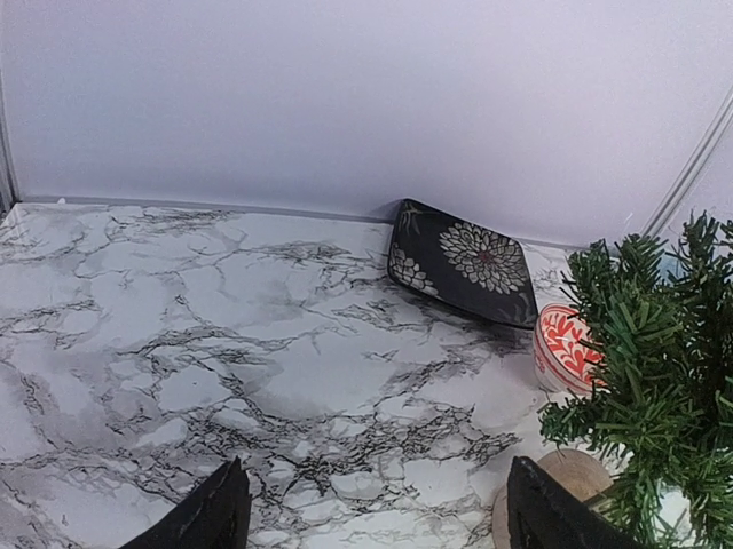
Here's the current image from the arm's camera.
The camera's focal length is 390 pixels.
Need the left-right offset of the black flowered square plate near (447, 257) wrt the fingertips. [centimeters] -> 9.2 to the right
From the wrist camera view, is the red patterned bowl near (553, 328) on the gripper's left side? (Y/N) -> N
Measured only along the gripper's pointing direction, how far away from the fingertips is the black flowered square plate? [centimeters] -> 39.8
How far does the hand have to reach forward to get level with the red patterned bowl? [centimeters] -> 29.2
